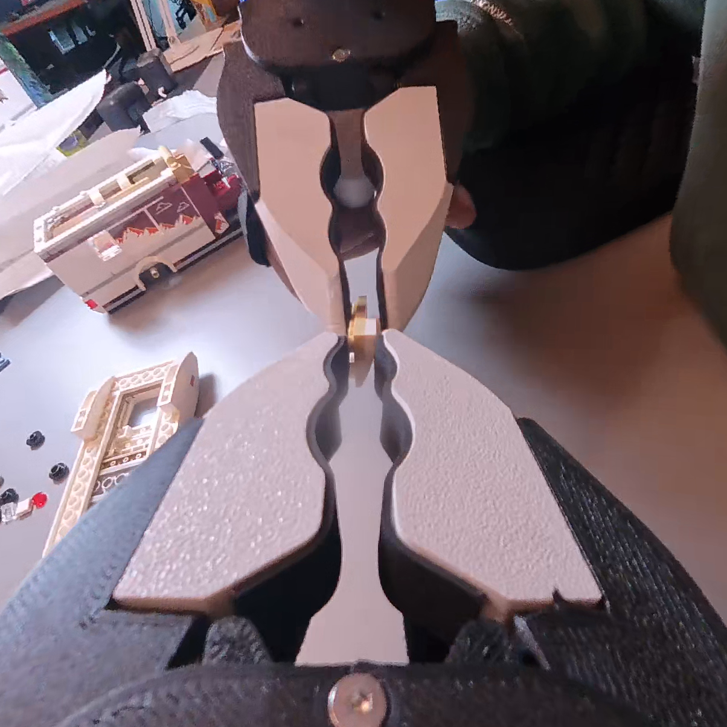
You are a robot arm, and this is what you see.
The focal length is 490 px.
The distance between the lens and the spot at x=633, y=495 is 7.2 inches.
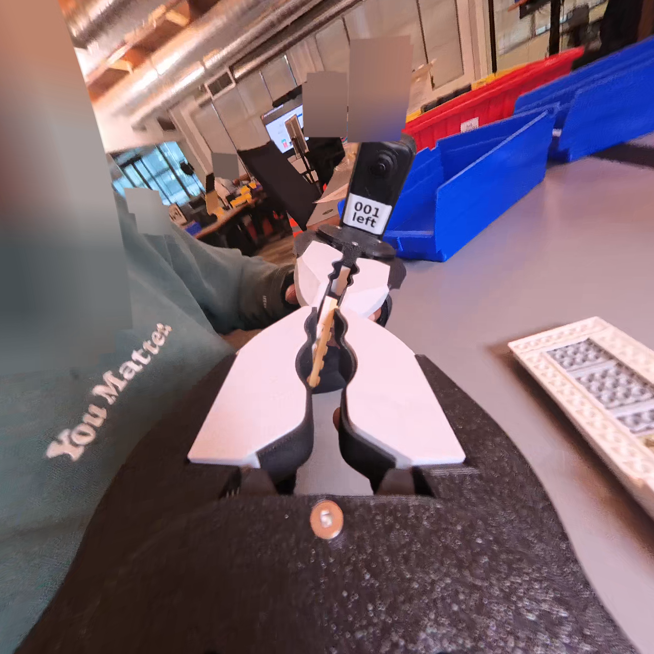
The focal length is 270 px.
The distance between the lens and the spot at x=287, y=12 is 165.8 inches.
